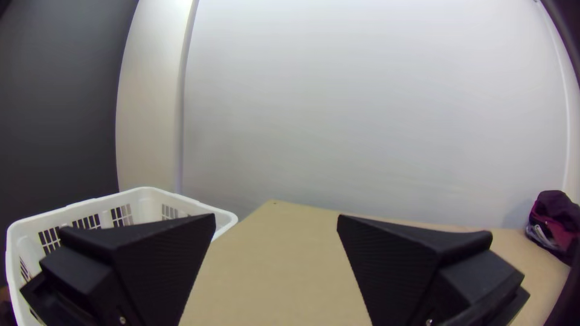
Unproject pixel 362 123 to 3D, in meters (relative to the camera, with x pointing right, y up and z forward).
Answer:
(0.246, 0.122, 0.541)

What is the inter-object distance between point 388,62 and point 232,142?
55.6cm

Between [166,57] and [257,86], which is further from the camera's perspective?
[166,57]

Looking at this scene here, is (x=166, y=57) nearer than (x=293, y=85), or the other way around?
(x=293, y=85)

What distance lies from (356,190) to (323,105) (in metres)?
0.265

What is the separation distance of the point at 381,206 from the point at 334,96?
34.8 cm

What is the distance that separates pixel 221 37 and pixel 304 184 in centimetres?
60.0

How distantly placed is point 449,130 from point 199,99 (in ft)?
2.775

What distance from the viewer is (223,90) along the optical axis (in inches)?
26.44

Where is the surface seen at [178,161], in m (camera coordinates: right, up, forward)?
(-0.394, 0.022, 0.785)

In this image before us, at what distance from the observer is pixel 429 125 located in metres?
0.470

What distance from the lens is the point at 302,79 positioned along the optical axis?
0.579 metres

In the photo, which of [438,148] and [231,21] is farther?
[231,21]

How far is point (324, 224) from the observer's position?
0.471m

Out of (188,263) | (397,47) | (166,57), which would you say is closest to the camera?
(188,263)

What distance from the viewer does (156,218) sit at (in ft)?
1.989

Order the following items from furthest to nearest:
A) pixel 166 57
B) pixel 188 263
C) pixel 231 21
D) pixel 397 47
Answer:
pixel 166 57 → pixel 231 21 → pixel 397 47 → pixel 188 263

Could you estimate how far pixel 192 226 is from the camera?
3.17 inches

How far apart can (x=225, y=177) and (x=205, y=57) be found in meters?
0.464

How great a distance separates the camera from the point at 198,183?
0.771 m

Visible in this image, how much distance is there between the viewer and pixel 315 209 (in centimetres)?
55.8

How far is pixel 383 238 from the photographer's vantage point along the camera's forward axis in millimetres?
67

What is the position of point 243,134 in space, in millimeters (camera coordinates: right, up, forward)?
(-105, 107, 670)
